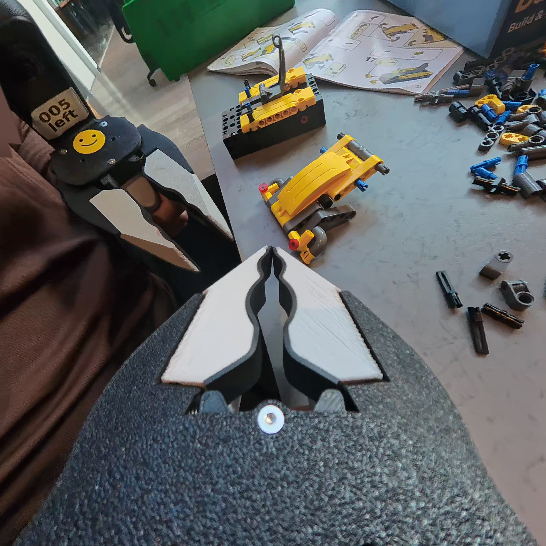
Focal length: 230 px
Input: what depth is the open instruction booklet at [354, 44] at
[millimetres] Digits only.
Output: 271
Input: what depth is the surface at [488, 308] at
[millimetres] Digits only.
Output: 119
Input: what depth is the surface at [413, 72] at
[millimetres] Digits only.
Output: 226
